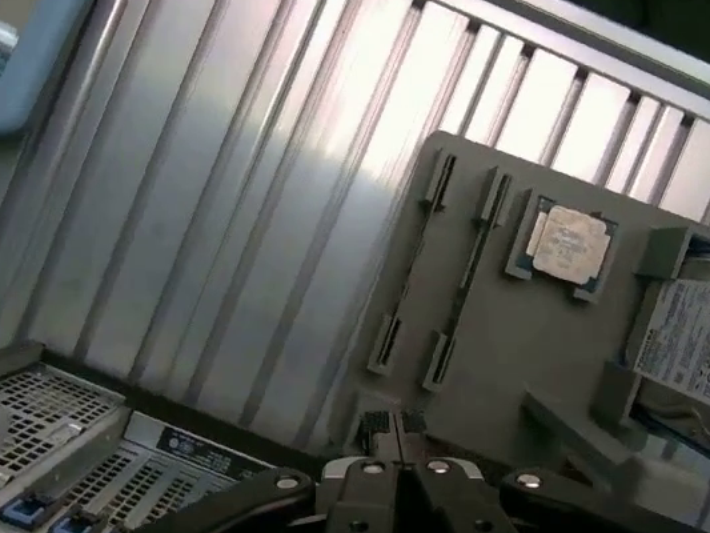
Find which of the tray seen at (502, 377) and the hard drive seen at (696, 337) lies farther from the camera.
The tray
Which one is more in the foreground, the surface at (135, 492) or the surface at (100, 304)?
The surface at (135, 492)
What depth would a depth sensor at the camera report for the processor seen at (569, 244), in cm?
32.8 centimeters
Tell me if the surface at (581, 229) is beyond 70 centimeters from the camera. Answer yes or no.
No
